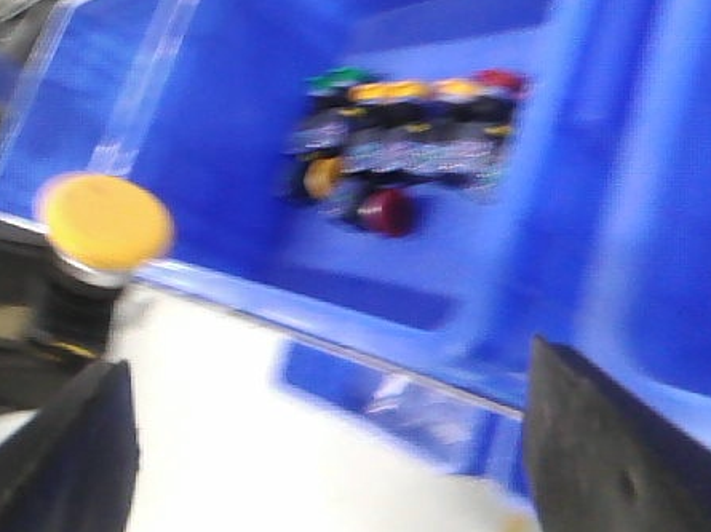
The camera sees the yellow button @ x=106, y=222 at a depth of 9 inches.
